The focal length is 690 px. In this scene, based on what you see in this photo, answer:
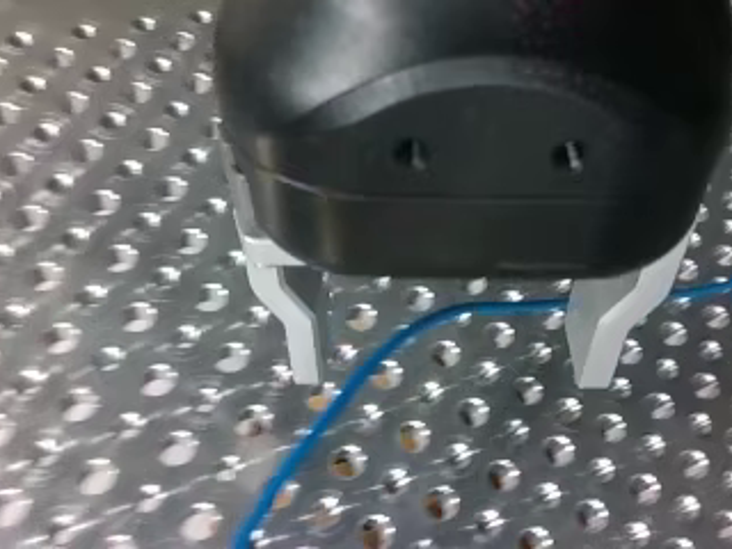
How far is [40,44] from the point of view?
9.34 inches

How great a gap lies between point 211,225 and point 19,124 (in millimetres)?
66

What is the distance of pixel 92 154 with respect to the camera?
0.729 ft

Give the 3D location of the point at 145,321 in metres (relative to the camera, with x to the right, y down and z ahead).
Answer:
(-0.062, 0.013, 0.201)

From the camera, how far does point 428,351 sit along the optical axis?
210 mm

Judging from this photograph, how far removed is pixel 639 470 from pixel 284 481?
0.105 metres

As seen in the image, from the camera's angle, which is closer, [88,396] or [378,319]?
[88,396]

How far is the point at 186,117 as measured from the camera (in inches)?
9.20

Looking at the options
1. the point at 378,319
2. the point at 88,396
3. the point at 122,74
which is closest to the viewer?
the point at 88,396

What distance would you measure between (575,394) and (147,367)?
0.413ft

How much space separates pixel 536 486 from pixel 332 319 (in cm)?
7.7

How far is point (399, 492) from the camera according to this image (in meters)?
0.190

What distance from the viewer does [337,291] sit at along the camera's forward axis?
214 mm

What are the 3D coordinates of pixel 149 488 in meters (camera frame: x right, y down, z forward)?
(-0.055, 0.055, 0.182)

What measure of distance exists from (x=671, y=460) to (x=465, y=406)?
2.61 inches

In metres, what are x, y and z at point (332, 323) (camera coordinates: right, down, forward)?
(-0.010, 0.015, 0.209)

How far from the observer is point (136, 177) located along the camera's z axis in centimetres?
22.1

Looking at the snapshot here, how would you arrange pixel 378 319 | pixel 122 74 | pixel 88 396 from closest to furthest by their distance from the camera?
1. pixel 88 396
2. pixel 378 319
3. pixel 122 74

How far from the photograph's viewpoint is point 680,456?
0.207 meters

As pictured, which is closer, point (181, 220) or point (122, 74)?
point (181, 220)

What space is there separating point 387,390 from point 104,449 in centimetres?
7.7

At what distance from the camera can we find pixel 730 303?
0.235 m

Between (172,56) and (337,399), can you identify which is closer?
(337,399)
